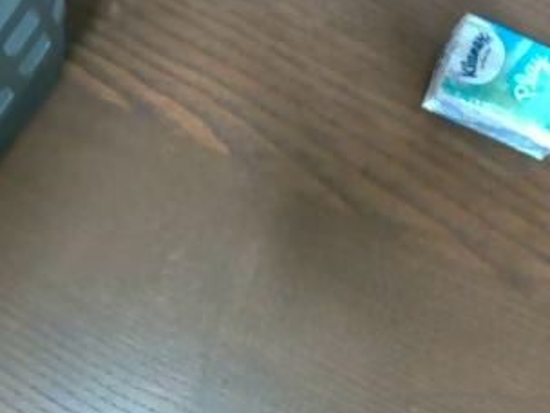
Based on this photo, what's the distance between the spot at column 514, row 236 and the spot at column 346, row 227 in cm? Round it. -> roughly 9 centimetres
please estimate depth for the spot at column 346, row 227
(Unit: cm) Round it. -> roughly 33 centimetres
Looking at this photo, what's the depth of the spot at column 322, row 165 in cm? Round it. -> roughly 33 centimetres
distance from camera to the spot at column 58, row 194 in cm? Round it. -> roughly 32 centimetres
How far is the spot at column 460, row 274 from where the picture was taken in cm? Round it. -> roughly 32 centimetres
Depth of the spot at column 196, row 336 from the viewer in cm? Round it. -> roughly 31 centimetres
Say the depth of the spot at column 20, row 165. (Unit: cm) Round it. -> roughly 33 centimetres
Based on this photo, what's the distance between the spot at column 20, row 165 and the spot at column 58, row 194 in cm? Round it. -> roughly 3 centimetres
